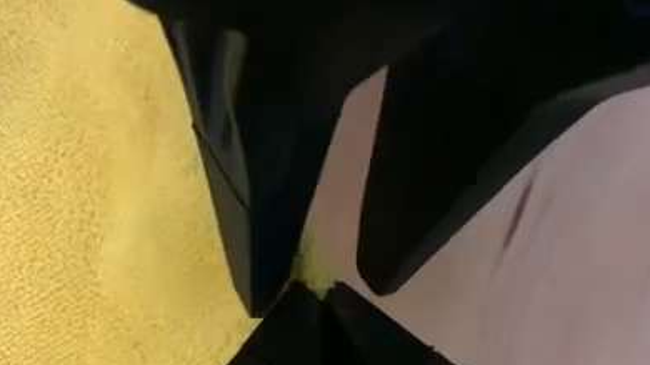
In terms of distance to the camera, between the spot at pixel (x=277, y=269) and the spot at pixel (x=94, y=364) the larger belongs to the spot at pixel (x=94, y=364).
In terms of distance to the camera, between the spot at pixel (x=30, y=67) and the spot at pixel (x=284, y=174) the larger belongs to the spot at pixel (x=30, y=67).
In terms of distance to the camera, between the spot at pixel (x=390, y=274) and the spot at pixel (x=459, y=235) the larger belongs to the spot at pixel (x=459, y=235).
